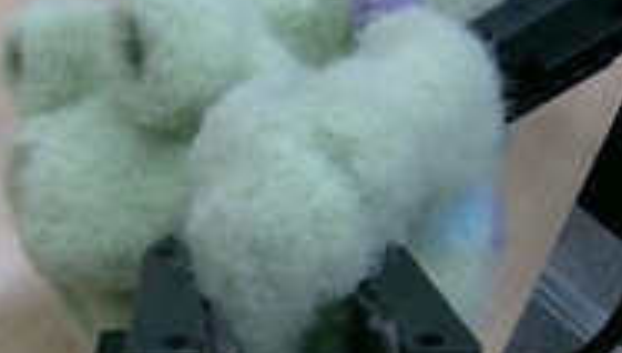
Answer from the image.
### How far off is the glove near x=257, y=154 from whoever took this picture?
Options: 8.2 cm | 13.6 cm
8.2 cm

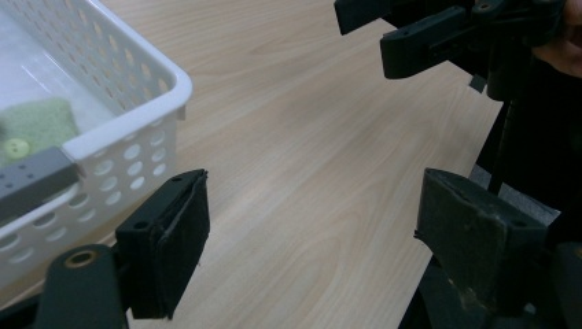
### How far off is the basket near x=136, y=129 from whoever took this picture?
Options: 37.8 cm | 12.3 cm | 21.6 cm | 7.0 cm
12.3 cm

